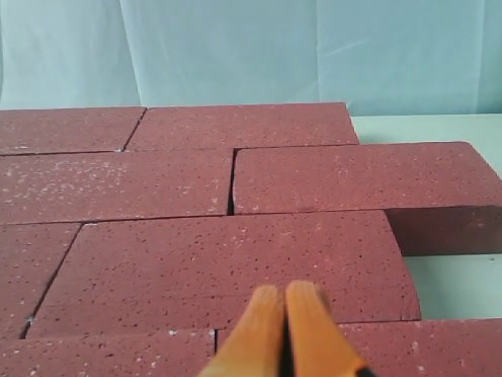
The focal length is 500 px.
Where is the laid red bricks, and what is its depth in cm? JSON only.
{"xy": [232, 265], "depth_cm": 34.6}
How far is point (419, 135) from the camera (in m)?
0.633
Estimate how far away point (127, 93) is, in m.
0.691
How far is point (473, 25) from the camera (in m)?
0.633
